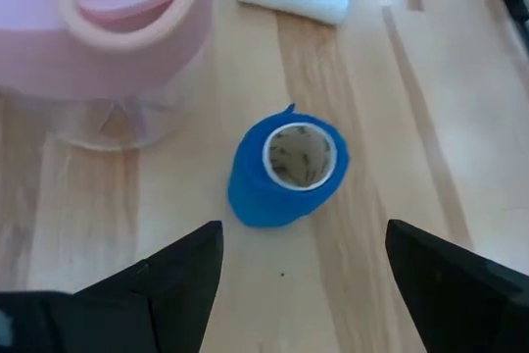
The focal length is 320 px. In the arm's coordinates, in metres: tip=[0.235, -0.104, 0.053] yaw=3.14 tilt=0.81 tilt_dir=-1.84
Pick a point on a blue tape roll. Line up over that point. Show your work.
Blue tape roll: pixel (267, 205)
Going straight down, the gripper lands at: (267, 264)
Error right in the picture ≈ -0.009 m
Error up in the picture ≈ 0.018 m
Picture right, in the arm's axes = (cos(yaw), sin(yaw)) = (cos(3.14), sin(3.14)) = (-1.000, 0.002)
Picture up, in the arm's axes = (-sin(yaw), cos(yaw)) = (-0.002, -1.000)
Move = error right × picture right + error up × picture up = -0.009 × (-1.000, 0.002) + 0.018 × (-0.002, -1.000) = (0.009, -0.018) m
Goal = tip + move = (0.235, -0.104) + (0.009, -0.018) = (0.244, -0.122) m
Distance to move = √(0.009² + (-0.018)²) = 0.02012 m
Lined up to begin with (within 0.02 m)? 0.02012 ≥ 0.02, so no
